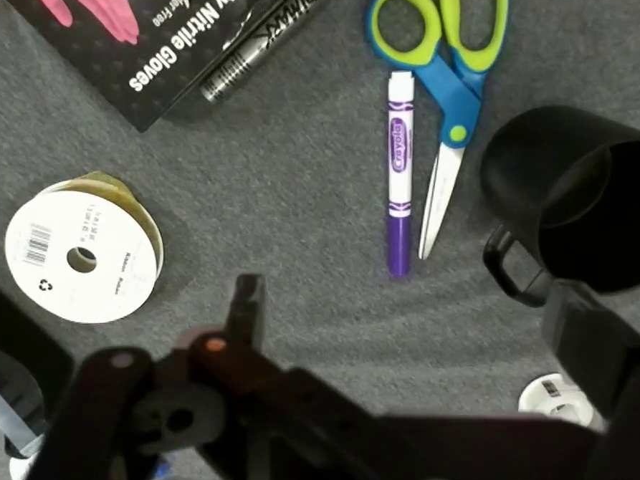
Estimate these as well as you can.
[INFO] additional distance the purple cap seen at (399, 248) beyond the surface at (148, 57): 10.8 centimeters
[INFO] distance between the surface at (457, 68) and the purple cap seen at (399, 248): 12.5 centimeters
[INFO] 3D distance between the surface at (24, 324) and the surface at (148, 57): 24.1 centimeters
